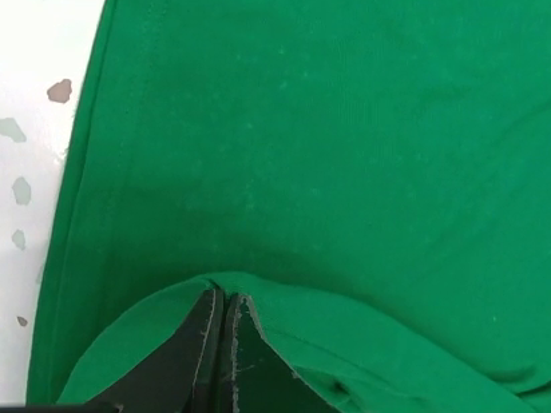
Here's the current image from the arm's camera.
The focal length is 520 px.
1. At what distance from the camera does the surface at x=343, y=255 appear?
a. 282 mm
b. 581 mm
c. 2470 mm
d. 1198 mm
a
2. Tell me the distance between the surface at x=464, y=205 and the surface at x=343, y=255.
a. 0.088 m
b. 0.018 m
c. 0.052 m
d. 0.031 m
a
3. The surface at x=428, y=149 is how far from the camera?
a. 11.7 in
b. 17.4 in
a
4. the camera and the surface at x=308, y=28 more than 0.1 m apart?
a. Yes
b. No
a
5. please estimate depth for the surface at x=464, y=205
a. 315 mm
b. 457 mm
a
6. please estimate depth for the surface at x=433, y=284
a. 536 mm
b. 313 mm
b
